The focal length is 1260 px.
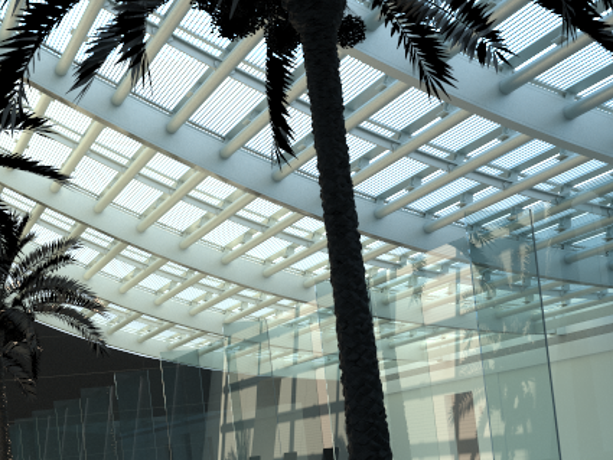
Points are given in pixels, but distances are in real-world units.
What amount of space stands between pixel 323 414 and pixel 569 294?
15.3ft

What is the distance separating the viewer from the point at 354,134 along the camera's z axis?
18687 mm

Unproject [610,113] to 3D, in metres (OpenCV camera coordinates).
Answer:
(4.01, -1.52, 16.77)

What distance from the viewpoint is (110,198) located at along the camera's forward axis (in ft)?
82.5

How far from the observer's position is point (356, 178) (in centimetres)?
2020

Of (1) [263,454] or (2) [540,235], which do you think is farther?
(1) [263,454]

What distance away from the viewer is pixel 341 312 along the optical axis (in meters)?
8.61

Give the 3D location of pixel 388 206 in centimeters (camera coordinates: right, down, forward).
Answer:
(138, -37, 2123)

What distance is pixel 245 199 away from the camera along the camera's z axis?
22657mm

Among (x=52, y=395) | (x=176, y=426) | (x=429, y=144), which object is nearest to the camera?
(x=176, y=426)

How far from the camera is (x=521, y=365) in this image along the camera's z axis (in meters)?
8.39

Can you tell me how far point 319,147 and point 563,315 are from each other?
204 cm

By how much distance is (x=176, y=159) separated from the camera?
68.7 ft

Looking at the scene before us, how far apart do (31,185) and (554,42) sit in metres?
14.1

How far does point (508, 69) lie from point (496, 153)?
1984 mm

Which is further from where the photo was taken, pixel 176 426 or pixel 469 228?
pixel 176 426

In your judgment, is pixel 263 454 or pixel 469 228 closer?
pixel 469 228

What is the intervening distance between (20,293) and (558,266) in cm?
2009

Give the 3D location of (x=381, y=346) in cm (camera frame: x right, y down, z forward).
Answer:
(66, 103, 1103)

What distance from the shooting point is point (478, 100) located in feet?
51.9

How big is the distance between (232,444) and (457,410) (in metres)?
6.01

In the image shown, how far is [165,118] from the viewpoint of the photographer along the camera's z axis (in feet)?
68.3

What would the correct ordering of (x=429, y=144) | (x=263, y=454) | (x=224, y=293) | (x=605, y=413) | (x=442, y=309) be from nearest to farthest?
(x=605, y=413) → (x=442, y=309) → (x=263, y=454) → (x=429, y=144) → (x=224, y=293)
